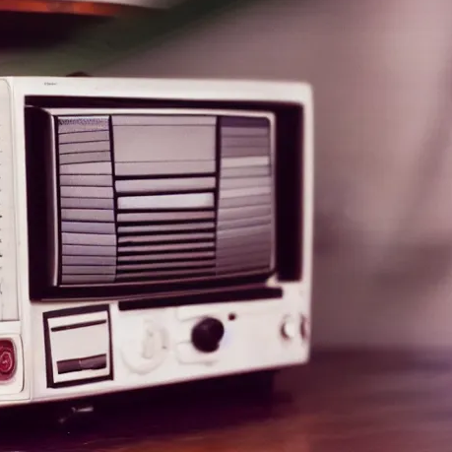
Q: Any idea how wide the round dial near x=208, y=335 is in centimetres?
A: Approximately 2.6 centimetres.
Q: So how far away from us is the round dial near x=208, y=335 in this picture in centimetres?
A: Approximately 91.3 centimetres.
